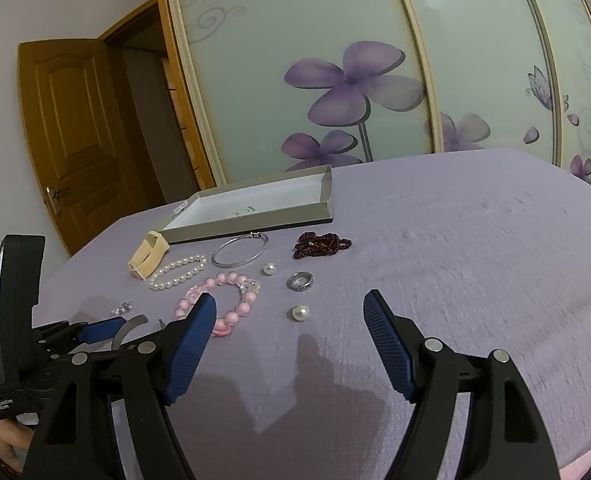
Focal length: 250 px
**Question:** distance camera point 371,212
Answer in a sentence.
**Answer:** Point 371,212 lies at roughly 0.313 m from the camera.

**Question:** Please determine how far apart point 202,237 and point 317,283 are. Answer in a sentence.
**Answer:** Point 202,237 and point 317,283 are 0.218 m apart.

**Question:** Estimate how far from the lens point 473,212 is. Answer in a sentence.
**Answer:** The scene depth at point 473,212 is 0.252 m.

**Question:** What's the depth to point 202,237? Answer in a sentence.
**Answer:** In this image, the depth of point 202,237 is roughly 0.364 m.

**Question:** Tell me if point 317,283 is farther away than point 192,49. Return a boolean.
**Answer:** false

**Question:** Point 371,212 to point 473,212, how far? Answer in a sentence.
**Answer:** The Euclidean distance from point 371,212 to point 473,212 measures 0.134 m.

